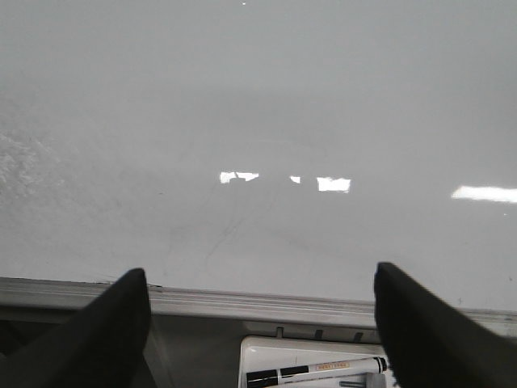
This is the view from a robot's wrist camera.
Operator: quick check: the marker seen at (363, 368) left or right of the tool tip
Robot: Right.
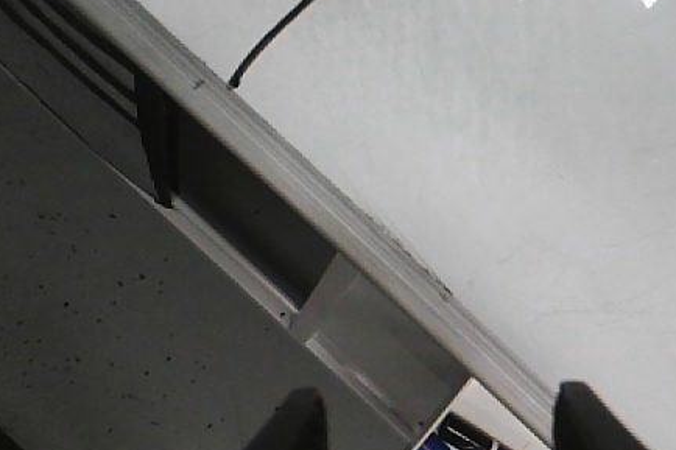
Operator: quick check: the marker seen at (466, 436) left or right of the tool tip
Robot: Right.
